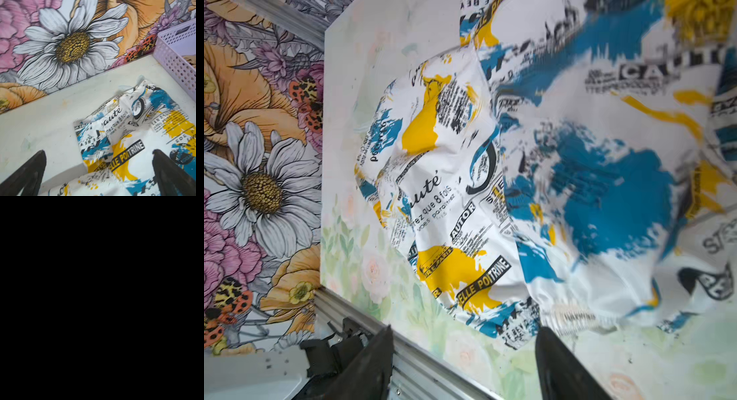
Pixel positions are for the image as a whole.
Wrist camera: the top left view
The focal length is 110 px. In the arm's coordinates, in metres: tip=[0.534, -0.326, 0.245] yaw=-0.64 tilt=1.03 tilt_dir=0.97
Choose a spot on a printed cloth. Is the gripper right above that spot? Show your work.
Printed cloth: pixel (142, 135)
Spot straight below the gripper: (104, 165)
Gap right in the image: about 0.087 m
Gap up in the image: about 0.049 m
Image right, in the arm's axes = (cos(yaw), sin(yaw)) = (cos(-0.64), sin(-0.64)) = (0.802, -0.597)
Image up, in the arm's axes = (-sin(yaw), cos(yaw)) = (0.597, 0.802)
Move = gap right * image right + gap up * image up = 0.087 * (0.802, -0.597) + 0.049 * (0.597, 0.802) = (0.099, -0.013) m
Target = tip + move = (0.534, -0.326) + (0.099, -0.013) = (0.633, -0.339) m
Distance to move = sqrt(0.099^2 + (-0.013)^2) = 0.100 m
Lined up (within 0.02 m)? 0.100 >= 0.02, so no
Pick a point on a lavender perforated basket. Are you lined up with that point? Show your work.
Lavender perforated basket: pixel (184, 71)
Spot straight below the gripper: (104, 165)
Gap right in the image: about 0.258 m
Gap up in the image: about 0.227 m
Image right, in the arm's axes = (cos(yaw), sin(yaw)) = (cos(-0.64), sin(-0.64)) = (0.802, -0.597)
Image up, in the arm's axes = (-sin(yaw), cos(yaw)) = (0.597, 0.802)
Move = gap right * image right + gap up * image up = 0.258 * (0.802, -0.597) + 0.227 * (0.597, 0.802) = (0.342, 0.028) m
Target = tip + move = (0.534, -0.326) + (0.342, 0.028) = (0.876, -0.298) m
Distance to move = sqrt(0.342^2 + 0.028^2) = 0.343 m
Lined up (within 0.02 m)? 0.343 >= 0.02, so no
